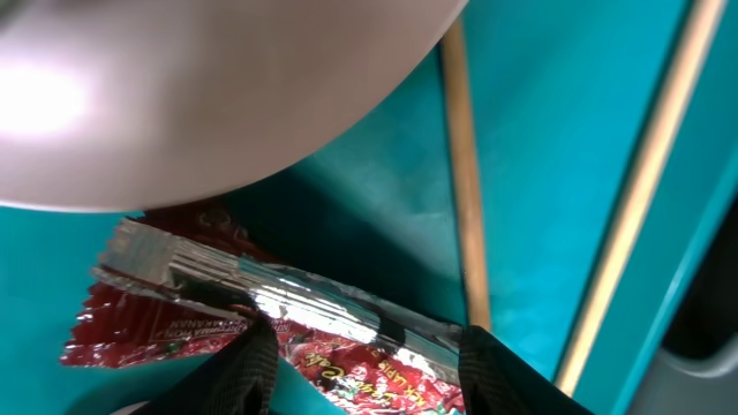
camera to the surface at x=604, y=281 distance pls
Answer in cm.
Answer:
12.9 centimeters or so.
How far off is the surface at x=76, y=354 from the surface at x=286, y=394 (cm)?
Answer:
It's about 8.8 centimeters.
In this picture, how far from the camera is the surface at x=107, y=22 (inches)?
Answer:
3.2 inches, roughly.
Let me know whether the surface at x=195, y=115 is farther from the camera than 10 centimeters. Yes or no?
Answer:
No
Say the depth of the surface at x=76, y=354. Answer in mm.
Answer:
Its depth is about 90 millimeters.
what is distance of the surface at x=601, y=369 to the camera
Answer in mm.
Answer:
149 millimeters from the camera.
